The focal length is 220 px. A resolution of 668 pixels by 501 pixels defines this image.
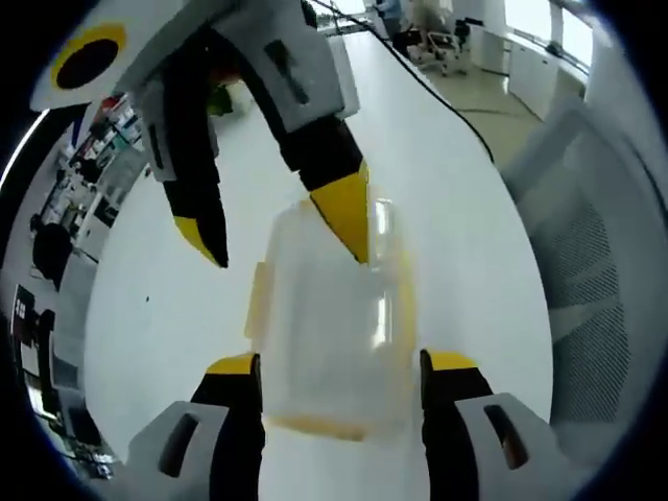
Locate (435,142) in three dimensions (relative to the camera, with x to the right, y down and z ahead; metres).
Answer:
(0.146, -0.165, 0.286)

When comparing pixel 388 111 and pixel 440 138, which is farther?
pixel 388 111

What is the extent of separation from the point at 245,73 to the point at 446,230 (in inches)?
8.95

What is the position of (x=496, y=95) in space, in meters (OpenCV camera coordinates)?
(1.886, -1.873, 1.654)

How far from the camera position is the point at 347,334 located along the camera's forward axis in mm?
197

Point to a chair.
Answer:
(595, 272)

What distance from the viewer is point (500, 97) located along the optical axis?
5.348 feet

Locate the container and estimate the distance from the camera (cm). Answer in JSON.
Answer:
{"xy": [334, 324], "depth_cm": 20.4}

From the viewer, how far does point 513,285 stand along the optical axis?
17.5 cm

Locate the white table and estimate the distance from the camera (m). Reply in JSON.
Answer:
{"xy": [470, 261], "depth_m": 0.199}

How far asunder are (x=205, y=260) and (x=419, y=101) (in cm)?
47.9

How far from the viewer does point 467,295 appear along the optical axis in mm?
186

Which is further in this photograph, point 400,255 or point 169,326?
point 169,326

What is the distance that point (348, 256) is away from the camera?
0.234m

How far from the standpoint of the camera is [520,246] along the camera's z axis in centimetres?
18.9

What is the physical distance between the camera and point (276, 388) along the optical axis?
0.606 ft

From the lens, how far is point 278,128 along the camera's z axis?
66 mm

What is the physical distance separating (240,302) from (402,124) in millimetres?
361

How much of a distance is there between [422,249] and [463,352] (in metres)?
0.111

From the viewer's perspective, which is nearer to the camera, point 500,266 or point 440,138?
point 500,266
